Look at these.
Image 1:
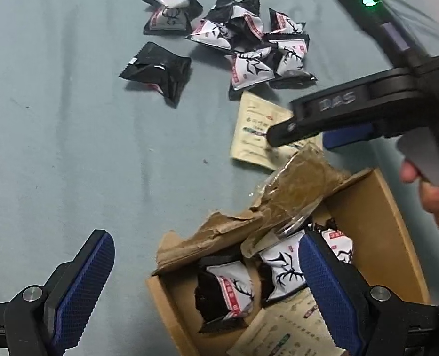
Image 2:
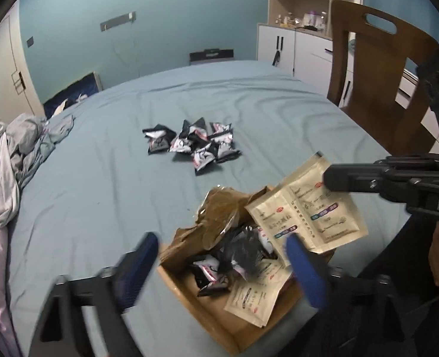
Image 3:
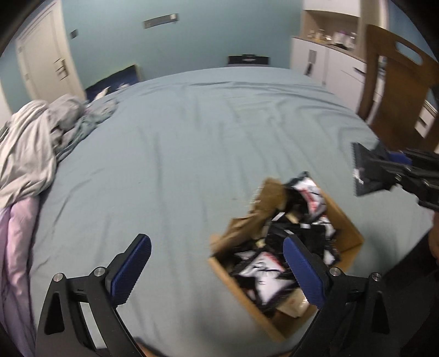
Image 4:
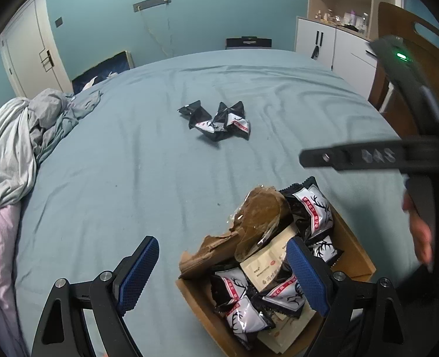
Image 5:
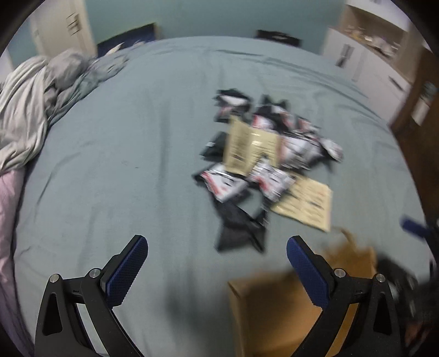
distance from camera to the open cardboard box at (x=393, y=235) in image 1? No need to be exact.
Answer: approximately 19 centimeters
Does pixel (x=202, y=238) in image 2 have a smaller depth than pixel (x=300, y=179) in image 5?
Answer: yes
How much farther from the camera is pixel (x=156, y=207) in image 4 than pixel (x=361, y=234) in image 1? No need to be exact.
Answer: 4 centimeters
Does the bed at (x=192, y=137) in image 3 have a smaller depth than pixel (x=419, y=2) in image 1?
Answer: yes
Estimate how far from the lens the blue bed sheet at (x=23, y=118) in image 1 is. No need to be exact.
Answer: approximately 24 centimeters
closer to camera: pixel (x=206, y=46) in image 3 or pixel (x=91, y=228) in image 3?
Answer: pixel (x=91, y=228) in image 3
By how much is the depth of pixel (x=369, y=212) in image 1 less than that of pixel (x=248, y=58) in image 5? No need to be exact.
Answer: 22 centimeters
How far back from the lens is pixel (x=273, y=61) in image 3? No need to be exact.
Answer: approximately 142 centimeters
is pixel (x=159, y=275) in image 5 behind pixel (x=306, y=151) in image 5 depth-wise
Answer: no
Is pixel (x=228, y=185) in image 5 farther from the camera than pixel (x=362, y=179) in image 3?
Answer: yes
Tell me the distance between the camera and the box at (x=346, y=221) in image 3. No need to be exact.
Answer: approximately 18 centimeters
